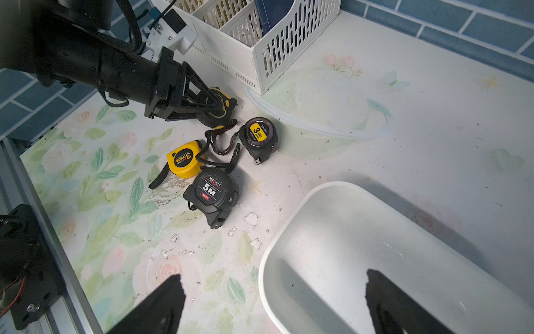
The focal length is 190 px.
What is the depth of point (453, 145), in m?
0.291
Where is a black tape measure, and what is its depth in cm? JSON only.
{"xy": [258, 136], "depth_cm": 30.1}
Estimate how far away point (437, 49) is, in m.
0.360
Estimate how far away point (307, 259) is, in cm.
26.0
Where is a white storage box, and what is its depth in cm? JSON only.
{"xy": [254, 56], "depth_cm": 30.7}
